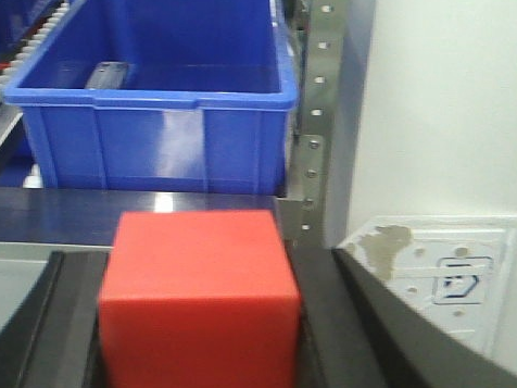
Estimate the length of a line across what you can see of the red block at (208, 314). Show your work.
Physical size: about 3.2 cm
Edges: (98, 314), (300, 314)
Size in pixels = 300 - 98 = 202 px
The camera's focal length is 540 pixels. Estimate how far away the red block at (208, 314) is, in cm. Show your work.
Depth = focal length * physical size / size in pixels = 540 * 3.2 / 202 = 8.6 cm
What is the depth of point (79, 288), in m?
0.093
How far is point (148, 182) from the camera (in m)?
0.700
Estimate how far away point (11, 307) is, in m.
0.504
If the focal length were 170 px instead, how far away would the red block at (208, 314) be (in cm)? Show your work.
Depth = focal length * physical size / size in pixels = 170 * 3.2 / 202 = 2.7 cm
